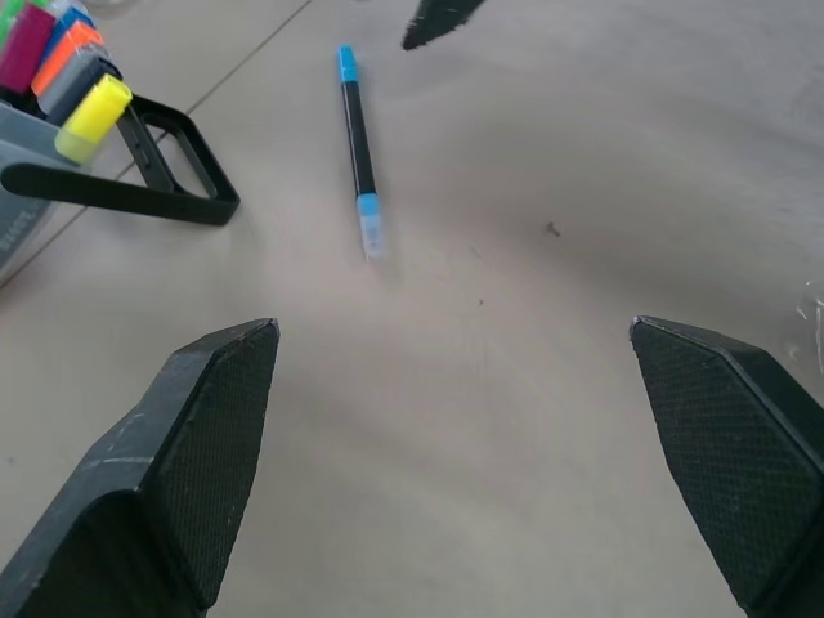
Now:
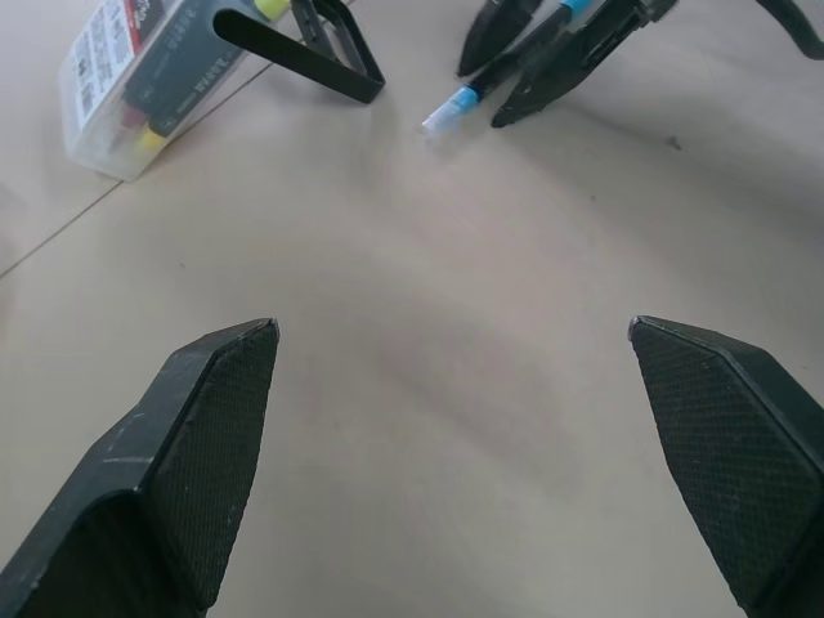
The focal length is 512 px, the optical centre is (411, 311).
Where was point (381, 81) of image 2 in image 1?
[235, 201]
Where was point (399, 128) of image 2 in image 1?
[262, 249]
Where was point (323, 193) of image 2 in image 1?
[183, 341]
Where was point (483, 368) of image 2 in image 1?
[396, 534]
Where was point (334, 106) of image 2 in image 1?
[184, 231]
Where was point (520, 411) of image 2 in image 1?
[445, 579]
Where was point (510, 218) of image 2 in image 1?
[399, 340]
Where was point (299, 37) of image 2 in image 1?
[132, 158]
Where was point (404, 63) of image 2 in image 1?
[259, 172]
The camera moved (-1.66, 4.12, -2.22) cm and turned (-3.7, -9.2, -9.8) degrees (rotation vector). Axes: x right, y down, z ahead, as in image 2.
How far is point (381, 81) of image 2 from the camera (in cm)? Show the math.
In image 1: (235, 201)
Lens distortion: small
With the camera's turn undone = (235, 201) rotated by (3.7, 9.2, 9.8) degrees = (344, 150)
Shift in y = 150 - 81 = 69 px
Pixels from centre = 150 - 311 = -161 px
Depth = (focal length * move down - pixels from centre * move ahead) / shift = (512 * 4.12 - (-161) * (-2.22)) / 69 = (2109.44 - 357.42) / 69 = 1752.02 / 69 = 25.4 cm
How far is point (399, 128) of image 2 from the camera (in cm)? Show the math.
In image 1: (262, 249)
Lens distortion: small
With the camera's turn undone = (262, 249) rotated by (3.7, 9.2, 9.8) degrees = (361, 201)
Shift in y = 201 - 128 = 73 px
Pixels from centre = 201 - 311 = -110 px
Depth = (focal length * move down - pixels from centre * move ahead) / shift = (512 * 4.12 - (-110) * (-2.22)) / 73 = (2109.44 - 244.2) / 73 = 1865.24 / 73 = 25.6 cm
